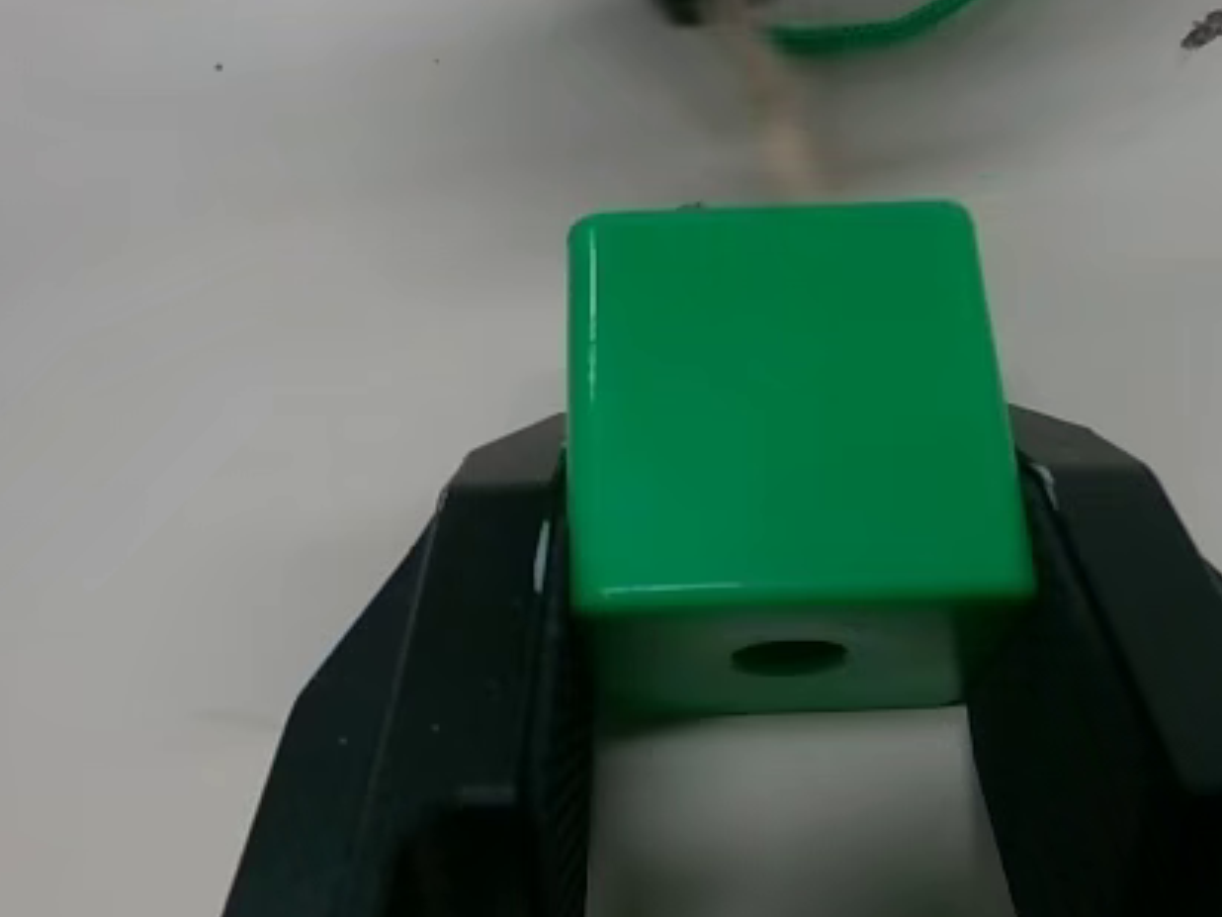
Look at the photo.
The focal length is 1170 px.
The breadth of the green block at pixel (793, 434) is about 2.6 centimeters.
